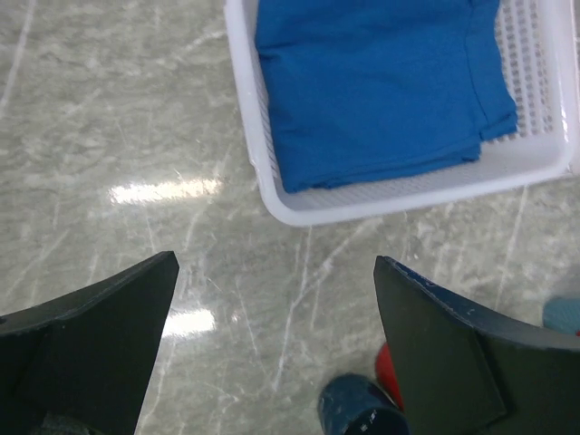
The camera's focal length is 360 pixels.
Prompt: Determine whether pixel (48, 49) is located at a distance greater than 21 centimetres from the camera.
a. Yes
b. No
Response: a.

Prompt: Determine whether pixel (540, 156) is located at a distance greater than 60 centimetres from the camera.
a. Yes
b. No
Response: b.

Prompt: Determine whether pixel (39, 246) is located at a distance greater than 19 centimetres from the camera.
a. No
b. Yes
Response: b.

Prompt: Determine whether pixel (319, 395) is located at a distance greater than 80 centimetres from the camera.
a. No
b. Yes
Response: a.

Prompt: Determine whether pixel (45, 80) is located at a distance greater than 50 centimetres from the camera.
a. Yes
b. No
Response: b.

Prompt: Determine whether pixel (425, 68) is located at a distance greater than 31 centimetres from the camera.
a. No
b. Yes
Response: b.

